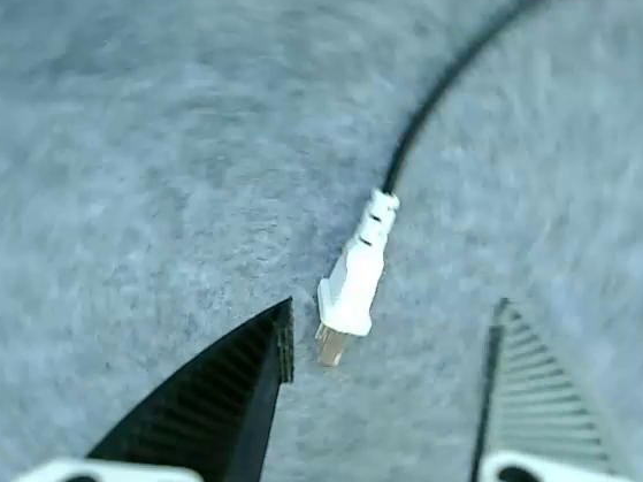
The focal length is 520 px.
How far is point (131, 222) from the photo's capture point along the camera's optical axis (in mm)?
145

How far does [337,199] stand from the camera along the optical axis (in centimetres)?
14.3

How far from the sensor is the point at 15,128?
0.13 metres

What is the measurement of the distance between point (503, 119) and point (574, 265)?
5.1 centimetres

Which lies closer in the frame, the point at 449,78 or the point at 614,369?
the point at 449,78

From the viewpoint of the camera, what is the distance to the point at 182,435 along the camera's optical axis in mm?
87

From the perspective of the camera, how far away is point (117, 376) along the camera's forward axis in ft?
0.57

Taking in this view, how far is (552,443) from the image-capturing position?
0.08m

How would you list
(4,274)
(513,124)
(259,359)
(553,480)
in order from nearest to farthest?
(553,480)
(259,359)
(513,124)
(4,274)

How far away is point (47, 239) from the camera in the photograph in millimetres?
148

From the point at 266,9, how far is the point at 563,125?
7.9 centimetres

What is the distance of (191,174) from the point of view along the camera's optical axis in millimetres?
139

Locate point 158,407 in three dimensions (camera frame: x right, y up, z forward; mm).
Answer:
(-29, -30, 93)

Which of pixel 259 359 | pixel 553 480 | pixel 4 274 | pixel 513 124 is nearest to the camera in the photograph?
pixel 553 480

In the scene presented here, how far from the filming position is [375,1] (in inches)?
4.75

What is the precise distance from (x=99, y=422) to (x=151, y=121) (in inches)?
4.43

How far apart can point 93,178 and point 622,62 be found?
0.14m

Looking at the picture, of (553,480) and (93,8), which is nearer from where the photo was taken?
(553,480)

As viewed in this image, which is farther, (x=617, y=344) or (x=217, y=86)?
(x=617, y=344)

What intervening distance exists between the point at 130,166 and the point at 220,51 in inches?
1.53

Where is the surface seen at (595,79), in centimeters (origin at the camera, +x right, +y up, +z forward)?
(6.7, 4.0, 12.9)

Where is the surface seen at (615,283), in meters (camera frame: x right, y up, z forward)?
(0.088, -0.013, 0.155)

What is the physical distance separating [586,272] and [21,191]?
16.1 cm
